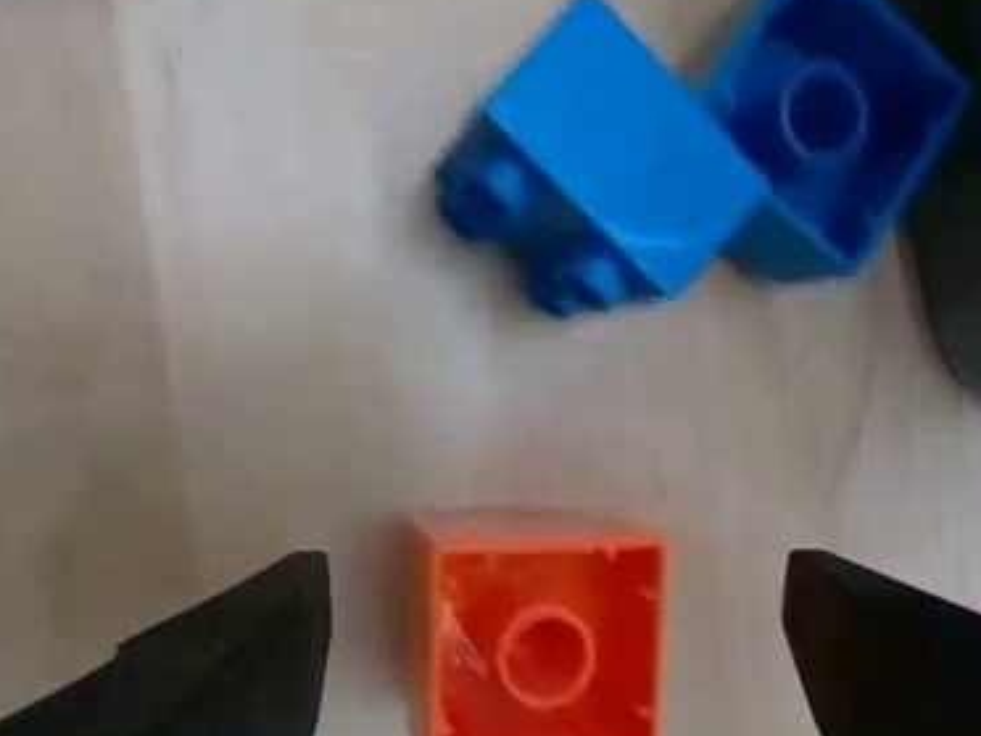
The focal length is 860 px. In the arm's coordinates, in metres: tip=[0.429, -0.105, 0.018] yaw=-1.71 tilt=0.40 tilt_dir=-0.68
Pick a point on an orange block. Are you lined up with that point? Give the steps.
Orange block: pixel (536, 652)
Where the gripper would land: (544, 577)
Offset right in the image: about -0.001 m
Offset up in the image: about -0.010 m
Image right, in the arm's axes = (cos(yaw), sin(yaw)) = (cos(-1.71), sin(-1.71)) = (-0.139, -0.990)
Image up, in the arm's axes = (-sin(yaw), cos(yaw)) = (0.990, -0.139)
Move = offset right * image right + offset up * image up = -0.001 * (-0.139, -0.990) + (-0.010) * (0.990, -0.139) = (-0.010, 0.002) m
Target = tip + move = (0.429, -0.105) + (-0.010, 0.002) = (0.419, -0.103) m
Distance to move = sqrt((-0.010)^2 + 0.002^2) = 0.010 m
Lined up (within 0.02 m)? 0.010 < 0.02, so yes
